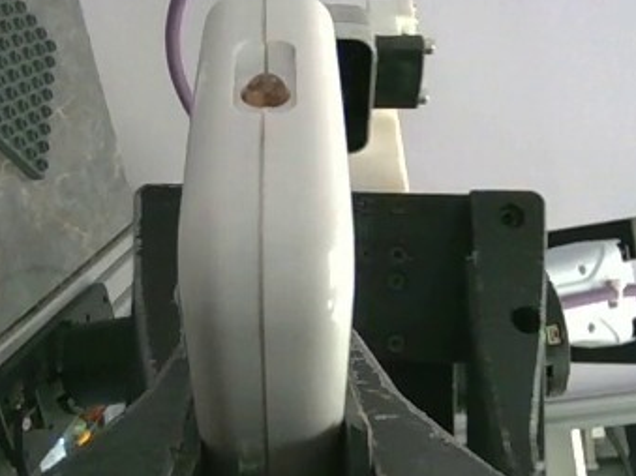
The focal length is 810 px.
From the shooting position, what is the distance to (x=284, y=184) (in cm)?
7.7

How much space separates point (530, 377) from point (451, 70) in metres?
0.637

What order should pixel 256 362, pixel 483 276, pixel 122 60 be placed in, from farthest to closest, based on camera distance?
pixel 122 60 > pixel 483 276 > pixel 256 362

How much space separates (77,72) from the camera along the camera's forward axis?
2.365ft

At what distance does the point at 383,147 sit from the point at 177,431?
0.599 ft

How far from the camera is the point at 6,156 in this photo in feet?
1.863

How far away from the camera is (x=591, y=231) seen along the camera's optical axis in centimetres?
52.8

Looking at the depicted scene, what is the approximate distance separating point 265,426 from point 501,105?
76.0cm

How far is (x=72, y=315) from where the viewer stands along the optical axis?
0.610 meters

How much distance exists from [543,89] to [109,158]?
16.67 inches

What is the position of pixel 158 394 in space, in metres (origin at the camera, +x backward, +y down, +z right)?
(-0.107, 0.021, -0.021)

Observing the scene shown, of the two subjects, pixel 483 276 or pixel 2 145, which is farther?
pixel 2 145

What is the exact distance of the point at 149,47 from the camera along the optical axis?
2.674 ft

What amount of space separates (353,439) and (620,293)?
43.3 centimetres

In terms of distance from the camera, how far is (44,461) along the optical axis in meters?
0.532

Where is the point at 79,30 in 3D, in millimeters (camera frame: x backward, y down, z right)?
(-737, -191, -220)

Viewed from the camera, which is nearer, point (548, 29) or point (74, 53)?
point (74, 53)

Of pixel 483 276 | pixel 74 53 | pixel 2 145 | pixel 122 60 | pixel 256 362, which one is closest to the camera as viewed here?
pixel 256 362

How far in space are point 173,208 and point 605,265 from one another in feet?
1.099

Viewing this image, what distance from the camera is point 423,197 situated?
24.5cm

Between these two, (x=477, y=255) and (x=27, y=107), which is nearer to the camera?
(x=477, y=255)

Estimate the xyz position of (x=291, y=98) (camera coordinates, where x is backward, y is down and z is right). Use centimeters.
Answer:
(-8.6, -1.5, -0.3)

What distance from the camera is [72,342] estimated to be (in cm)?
57.0
